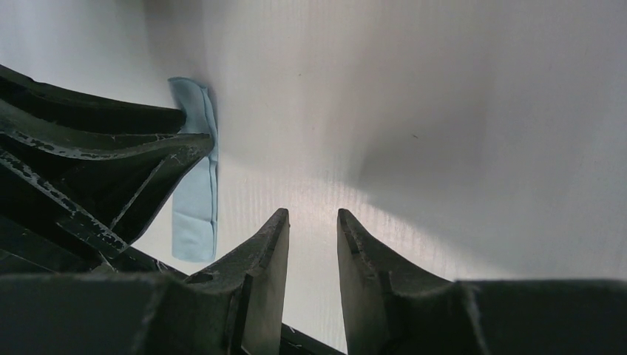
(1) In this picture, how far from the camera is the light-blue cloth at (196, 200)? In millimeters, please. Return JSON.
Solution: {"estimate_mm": 236}
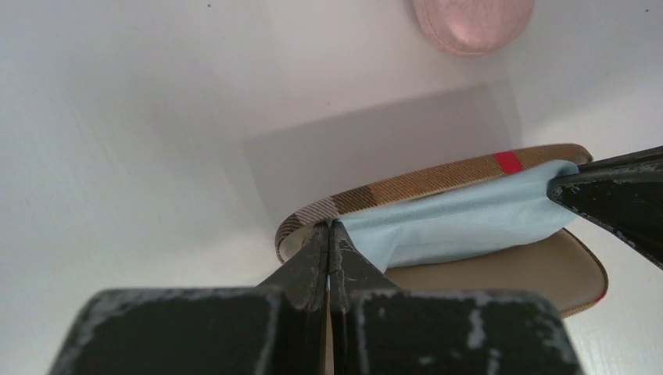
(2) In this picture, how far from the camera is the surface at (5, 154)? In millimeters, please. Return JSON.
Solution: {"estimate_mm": 162}
